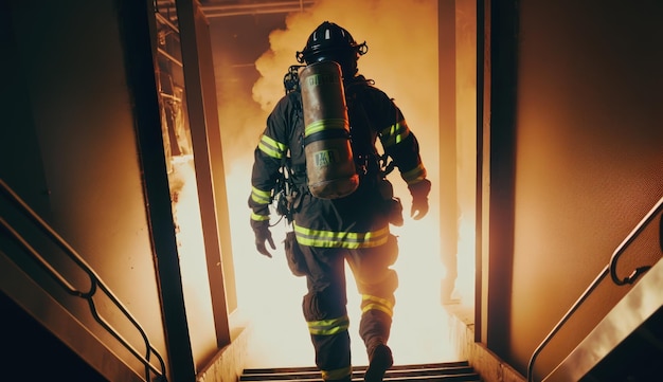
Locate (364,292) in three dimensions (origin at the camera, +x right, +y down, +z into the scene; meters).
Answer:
(0.25, 0.75, 2.50)

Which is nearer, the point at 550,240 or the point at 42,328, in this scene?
the point at 42,328

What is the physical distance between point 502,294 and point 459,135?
1.74 metres

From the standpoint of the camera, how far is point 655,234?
1537 millimetres

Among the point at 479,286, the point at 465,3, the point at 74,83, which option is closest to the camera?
the point at 74,83

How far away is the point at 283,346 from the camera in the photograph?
12.8ft

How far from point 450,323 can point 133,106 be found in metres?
3.38

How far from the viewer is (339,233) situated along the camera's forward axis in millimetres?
2277

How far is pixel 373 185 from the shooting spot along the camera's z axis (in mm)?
2348

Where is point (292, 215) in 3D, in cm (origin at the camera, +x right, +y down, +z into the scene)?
(-29, 18, 251)

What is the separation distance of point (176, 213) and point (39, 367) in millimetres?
1089

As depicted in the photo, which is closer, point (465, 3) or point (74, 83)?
point (74, 83)

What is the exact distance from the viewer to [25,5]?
5.07 ft

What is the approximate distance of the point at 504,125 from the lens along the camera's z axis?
8.00 ft

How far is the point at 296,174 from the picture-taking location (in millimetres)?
2410

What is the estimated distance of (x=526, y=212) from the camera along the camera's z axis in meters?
2.37

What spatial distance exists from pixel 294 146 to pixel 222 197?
1.73 meters

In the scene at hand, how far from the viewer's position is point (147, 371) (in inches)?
72.6

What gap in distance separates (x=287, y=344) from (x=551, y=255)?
2.94 meters

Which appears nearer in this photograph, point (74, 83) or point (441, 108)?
point (74, 83)

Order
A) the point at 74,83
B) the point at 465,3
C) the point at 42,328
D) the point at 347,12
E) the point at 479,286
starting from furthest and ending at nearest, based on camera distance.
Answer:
the point at 347,12, the point at 465,3, the point at 479,286, the point at 74,83, the point at 42,328

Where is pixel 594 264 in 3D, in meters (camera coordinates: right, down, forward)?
(1.43, 0.40, 1.84)

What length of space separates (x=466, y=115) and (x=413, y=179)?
50.0 inches
